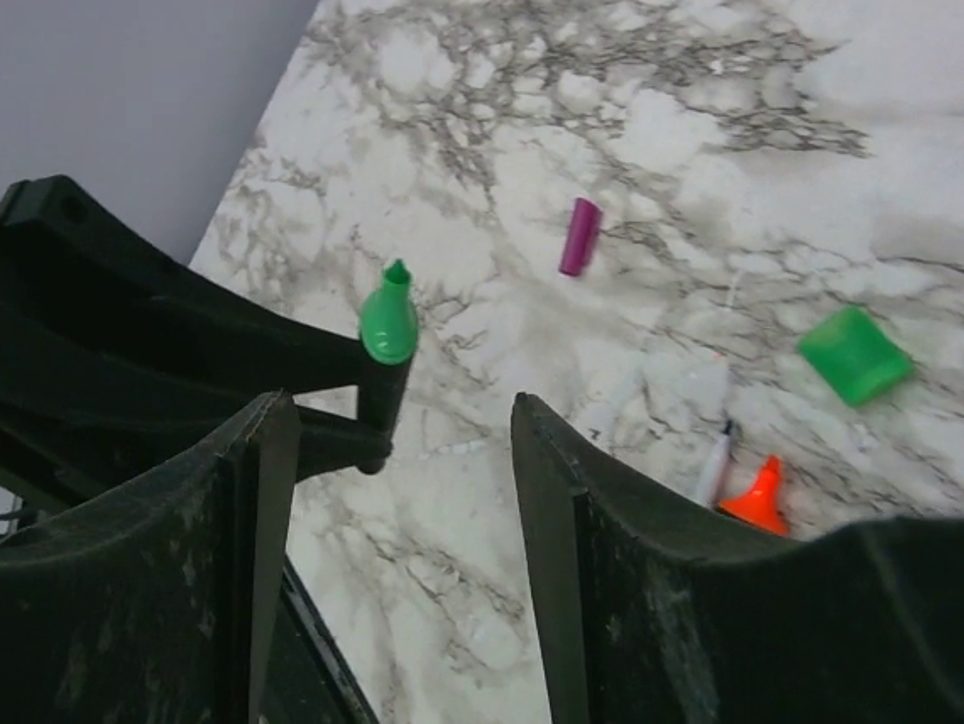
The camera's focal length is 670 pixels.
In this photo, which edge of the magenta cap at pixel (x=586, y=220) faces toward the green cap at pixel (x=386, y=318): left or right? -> Left.
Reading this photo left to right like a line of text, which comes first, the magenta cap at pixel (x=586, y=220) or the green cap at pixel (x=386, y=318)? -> The green cap.
